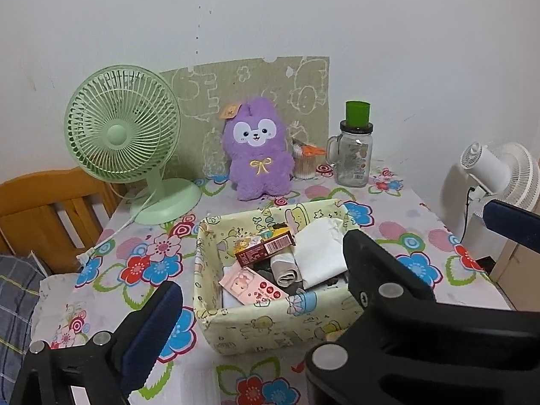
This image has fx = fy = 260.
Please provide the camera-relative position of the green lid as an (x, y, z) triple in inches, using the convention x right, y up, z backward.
(6.0, 8.2, -19.6)
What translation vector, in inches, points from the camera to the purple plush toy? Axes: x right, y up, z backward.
(-1.7, 3.6, -21.0)
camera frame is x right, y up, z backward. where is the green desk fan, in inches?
(-10.1, 5.6, -13.5)
